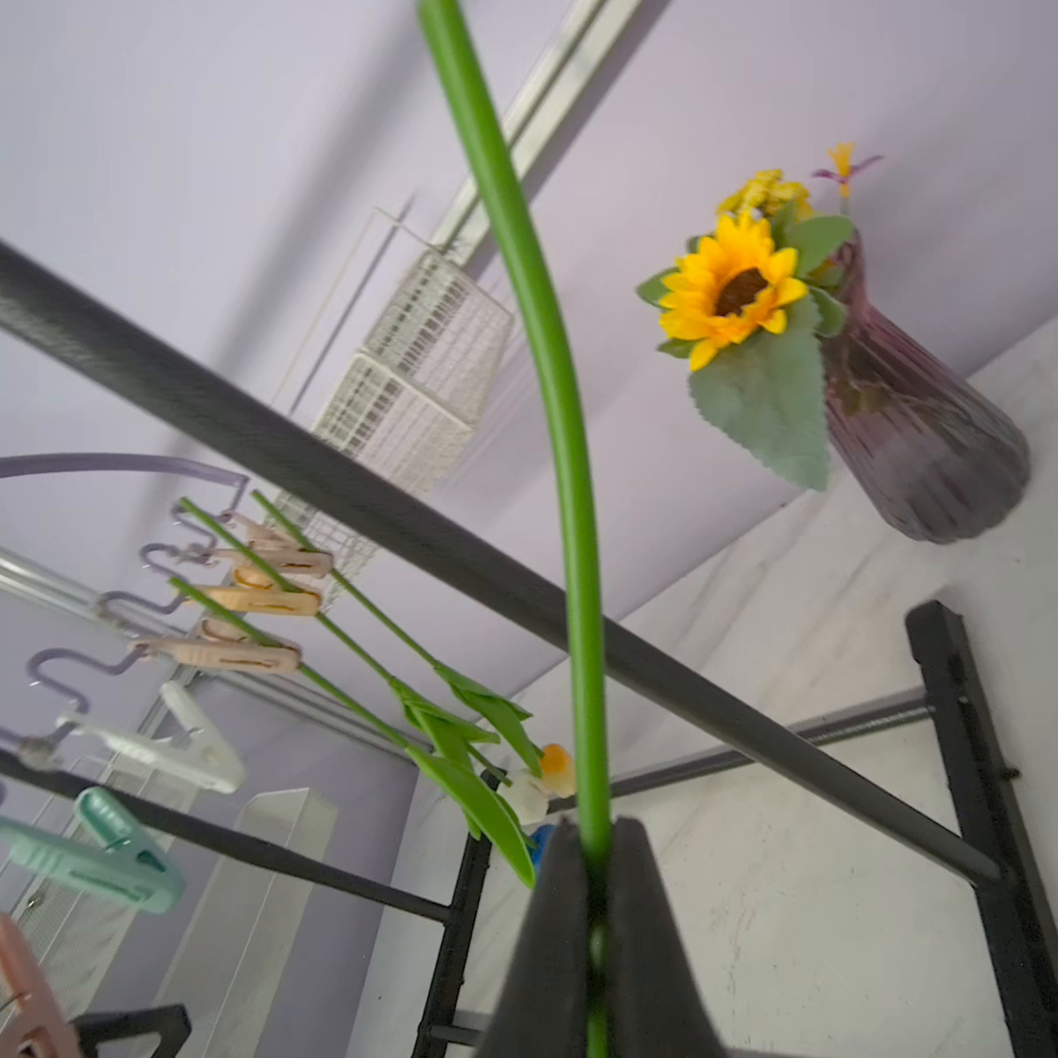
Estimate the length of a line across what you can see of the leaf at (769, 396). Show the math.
Physical size ≈ 6.4 cm
Endpoints: (694, 401), (823, 393)
Size in the image = √((823 - 694)² + (401 - 393)²) = 129 px
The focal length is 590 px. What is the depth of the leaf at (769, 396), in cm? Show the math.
Distance from the camera = focal length · physical size / size in the image = 590 · 6.4 / 129 = 29.3 cm
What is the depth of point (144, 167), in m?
0.456
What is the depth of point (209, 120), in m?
0.431
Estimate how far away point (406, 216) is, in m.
0.465
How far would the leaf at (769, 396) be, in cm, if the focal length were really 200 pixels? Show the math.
Distance from the camera = focal length · physical size / size in the image = 200 · 6.4 / 129 = 9.9 cm
